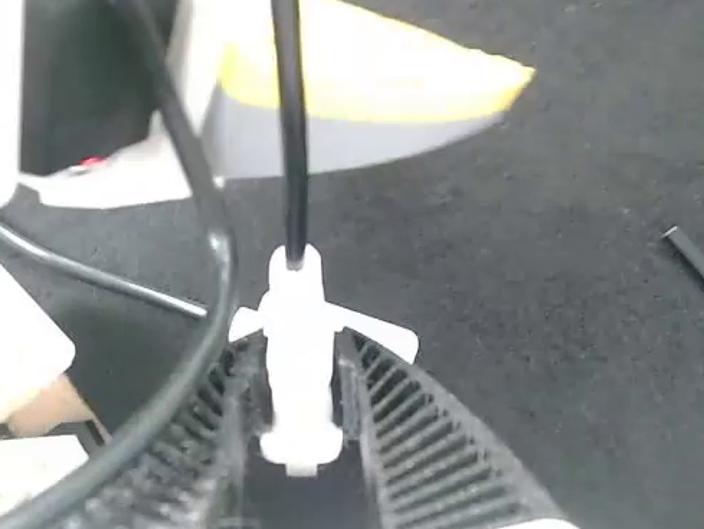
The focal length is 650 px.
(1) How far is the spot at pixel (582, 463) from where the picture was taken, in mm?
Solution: 202
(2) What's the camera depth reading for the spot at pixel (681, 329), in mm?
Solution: 208
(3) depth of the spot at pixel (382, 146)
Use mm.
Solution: 122
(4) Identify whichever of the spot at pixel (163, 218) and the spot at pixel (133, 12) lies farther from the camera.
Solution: spot at pixel (163, 218)
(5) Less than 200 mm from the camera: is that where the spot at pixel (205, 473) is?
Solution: Yep
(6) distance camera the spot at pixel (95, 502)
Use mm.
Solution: 84
